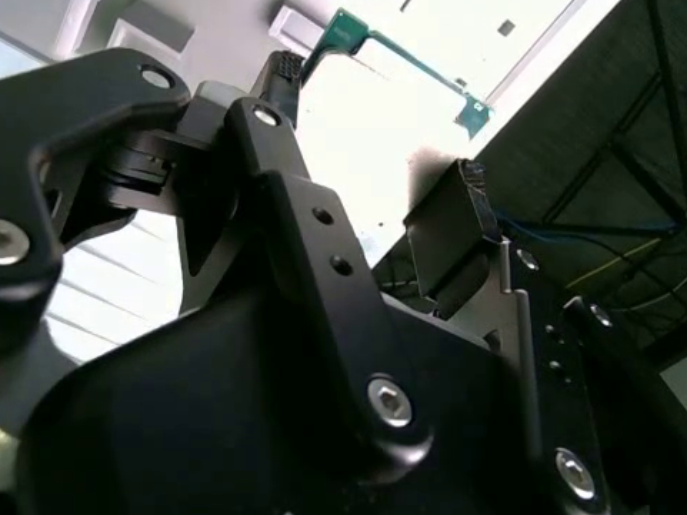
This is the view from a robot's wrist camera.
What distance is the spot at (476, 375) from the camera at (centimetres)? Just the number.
9.5
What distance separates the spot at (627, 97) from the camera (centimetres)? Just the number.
119.5
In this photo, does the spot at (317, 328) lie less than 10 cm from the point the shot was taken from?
yes
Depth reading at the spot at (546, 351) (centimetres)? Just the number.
9.9
